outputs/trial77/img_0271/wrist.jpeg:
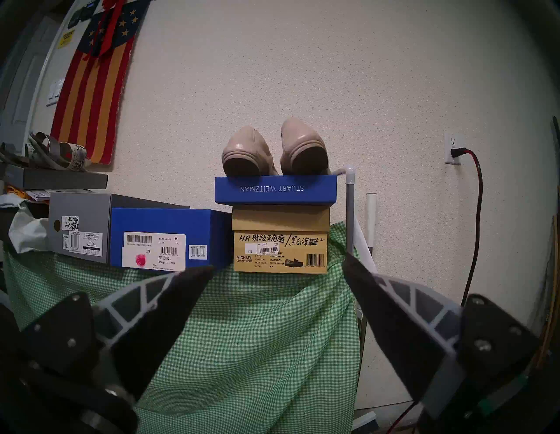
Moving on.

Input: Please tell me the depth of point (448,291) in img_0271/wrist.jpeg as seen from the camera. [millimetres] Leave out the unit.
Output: 639
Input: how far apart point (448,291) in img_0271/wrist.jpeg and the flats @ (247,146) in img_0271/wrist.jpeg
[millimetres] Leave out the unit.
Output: 808
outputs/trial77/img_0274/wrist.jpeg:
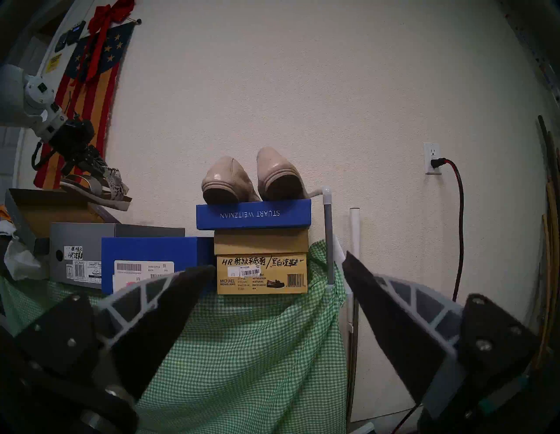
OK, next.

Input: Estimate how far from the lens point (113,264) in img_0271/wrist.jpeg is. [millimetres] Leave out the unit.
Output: 286
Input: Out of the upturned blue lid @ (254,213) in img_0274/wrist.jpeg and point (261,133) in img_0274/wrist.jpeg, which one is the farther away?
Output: point (261,133) in img_0274/wrist.jpeg
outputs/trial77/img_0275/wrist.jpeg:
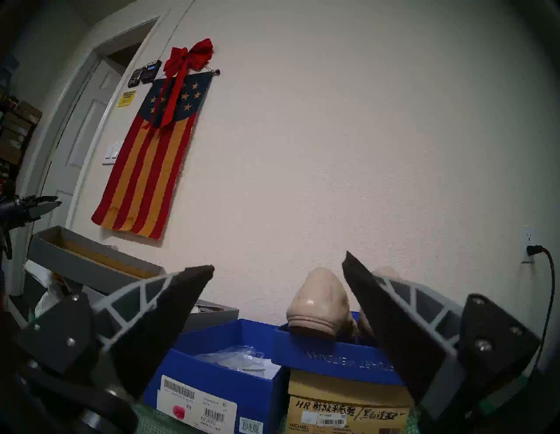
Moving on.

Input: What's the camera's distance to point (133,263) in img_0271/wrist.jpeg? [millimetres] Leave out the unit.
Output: 282
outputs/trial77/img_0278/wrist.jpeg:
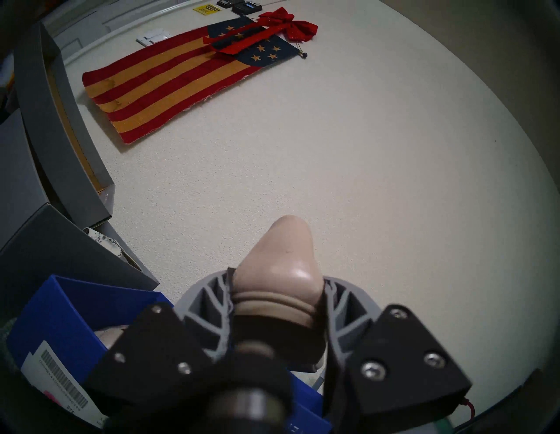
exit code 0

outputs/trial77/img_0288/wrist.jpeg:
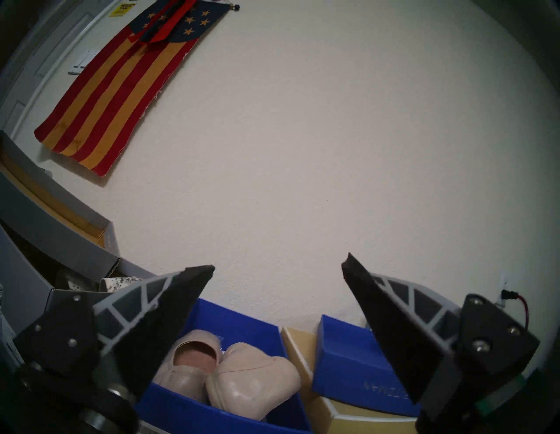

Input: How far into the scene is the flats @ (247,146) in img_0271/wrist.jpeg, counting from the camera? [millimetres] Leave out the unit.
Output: 266
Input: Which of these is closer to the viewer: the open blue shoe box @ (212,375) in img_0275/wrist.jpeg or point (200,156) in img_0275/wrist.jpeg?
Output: open blue shoe box @ (212,375) in img_0275/wrist.jpeg
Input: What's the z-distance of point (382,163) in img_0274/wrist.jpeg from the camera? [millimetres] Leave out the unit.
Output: 671
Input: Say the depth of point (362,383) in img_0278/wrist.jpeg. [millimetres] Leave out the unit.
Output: 47
